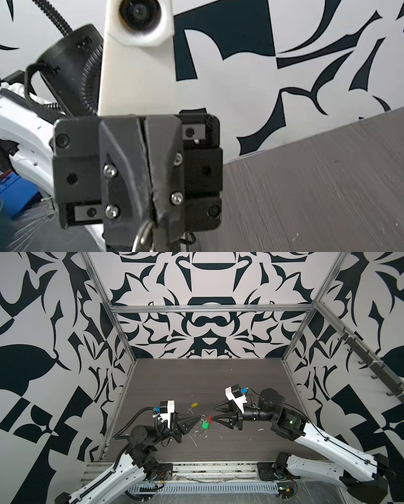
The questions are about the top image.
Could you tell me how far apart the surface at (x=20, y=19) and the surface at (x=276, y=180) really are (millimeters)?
538 millimeters.
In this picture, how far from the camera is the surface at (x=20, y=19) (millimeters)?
610 millimeters.
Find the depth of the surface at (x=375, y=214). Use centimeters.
53.3 centimeters.
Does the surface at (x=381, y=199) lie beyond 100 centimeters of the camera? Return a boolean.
False
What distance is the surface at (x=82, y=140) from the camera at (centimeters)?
18.9 centimeters.
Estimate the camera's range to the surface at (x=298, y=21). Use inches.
26.7 inches.
